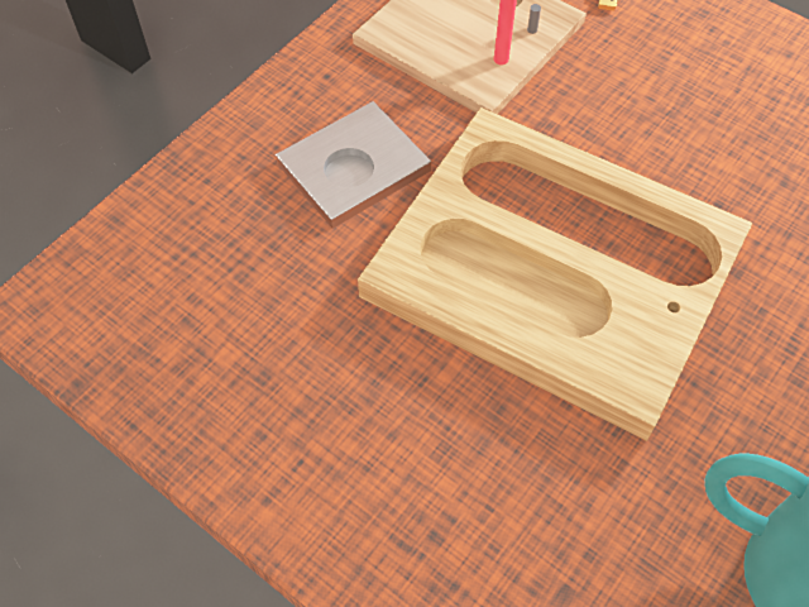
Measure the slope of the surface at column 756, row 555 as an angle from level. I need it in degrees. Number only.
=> 90
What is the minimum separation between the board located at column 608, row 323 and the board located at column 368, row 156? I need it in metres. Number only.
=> 0.009
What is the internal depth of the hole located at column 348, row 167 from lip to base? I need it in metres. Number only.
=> 0.007
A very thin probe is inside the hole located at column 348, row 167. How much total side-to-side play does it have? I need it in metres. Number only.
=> 0.032
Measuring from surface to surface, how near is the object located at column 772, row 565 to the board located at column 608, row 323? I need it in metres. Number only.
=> 0.044
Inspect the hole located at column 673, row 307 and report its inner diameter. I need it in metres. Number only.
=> 0.008
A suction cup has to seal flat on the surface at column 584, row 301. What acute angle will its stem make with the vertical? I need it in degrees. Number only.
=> 0
